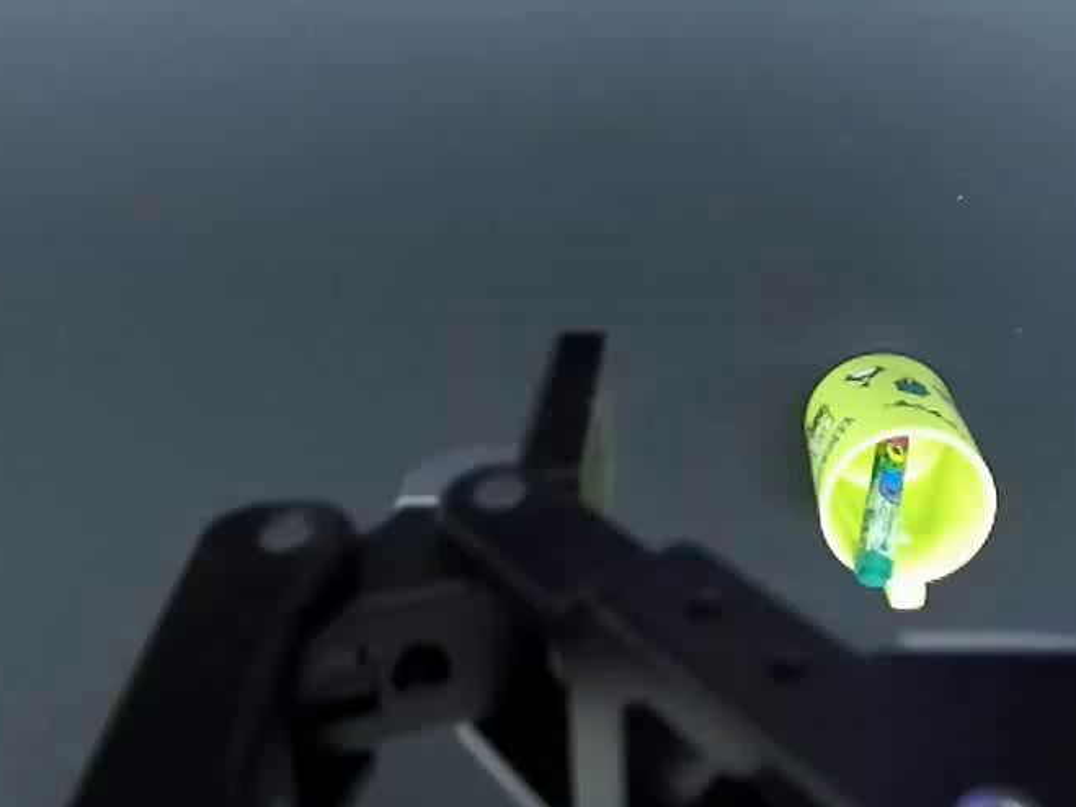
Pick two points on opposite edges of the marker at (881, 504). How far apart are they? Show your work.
Actual span ≈ 7.5 cm
Edges: (871, 587), (889, 439)
Span in pixels = √((889 - 871)² + (587 - 439)²) = 149 px
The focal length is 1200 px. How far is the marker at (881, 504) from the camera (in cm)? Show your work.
Depth = focal length · actual span / span in pixels = 1200 · 7.5 / 149 = 60.4 cm
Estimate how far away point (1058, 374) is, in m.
0.674
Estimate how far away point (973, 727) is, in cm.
7.8
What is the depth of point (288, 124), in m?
0.620
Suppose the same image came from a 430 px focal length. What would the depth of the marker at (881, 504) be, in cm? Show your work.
Depth = focal length · actual span / span in pixels = 430 · 7.5 / 149 = 21.6 cm
